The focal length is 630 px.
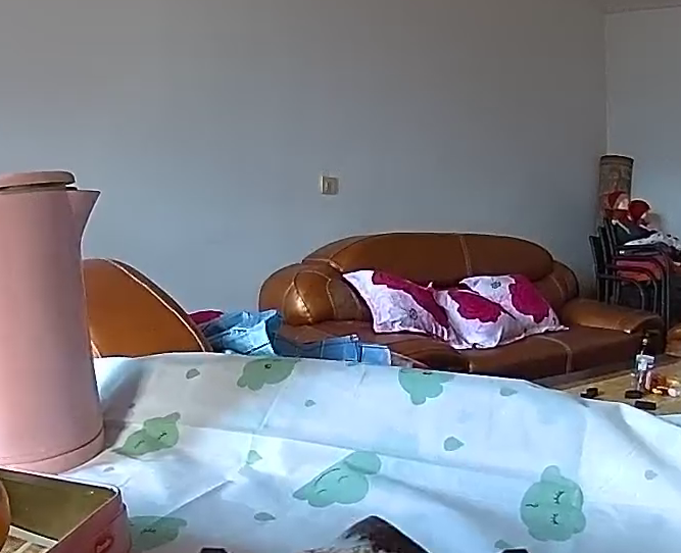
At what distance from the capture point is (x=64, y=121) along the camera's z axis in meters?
2.398

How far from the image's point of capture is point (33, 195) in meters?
0.421

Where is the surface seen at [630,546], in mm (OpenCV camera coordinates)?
(176, 156, 323)

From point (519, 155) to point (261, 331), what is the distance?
2.939 metres

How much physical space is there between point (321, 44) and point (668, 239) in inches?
100.84

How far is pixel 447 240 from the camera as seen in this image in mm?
3337

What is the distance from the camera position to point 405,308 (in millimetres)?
2575

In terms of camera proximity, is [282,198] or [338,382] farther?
[282,198]

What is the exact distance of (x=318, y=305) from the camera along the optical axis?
2.656 m

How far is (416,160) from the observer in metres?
3.472

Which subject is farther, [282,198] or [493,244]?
[493,244]

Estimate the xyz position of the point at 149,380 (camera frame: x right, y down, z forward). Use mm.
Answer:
(-173, 89, 543)

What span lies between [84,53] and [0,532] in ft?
8.826

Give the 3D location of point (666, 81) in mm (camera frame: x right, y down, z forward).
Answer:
(2376, -1573, 4103)

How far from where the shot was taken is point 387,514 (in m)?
0.369

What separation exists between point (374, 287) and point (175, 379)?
2.172m

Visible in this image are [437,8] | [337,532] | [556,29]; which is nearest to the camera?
[337,532]

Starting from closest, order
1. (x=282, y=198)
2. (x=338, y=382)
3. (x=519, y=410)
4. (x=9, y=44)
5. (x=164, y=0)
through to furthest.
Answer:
(x=519, y=410)
(x=338, y=382)
(x=9, y=44)
(x=164, y=0)
(x=282, y=198)

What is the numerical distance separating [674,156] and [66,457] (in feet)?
15.106

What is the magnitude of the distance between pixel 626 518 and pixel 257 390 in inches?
11.83

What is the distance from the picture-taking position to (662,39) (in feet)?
13.439

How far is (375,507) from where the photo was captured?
38.0 centimetres

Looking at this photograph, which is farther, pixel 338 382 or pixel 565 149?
pixel 565 149
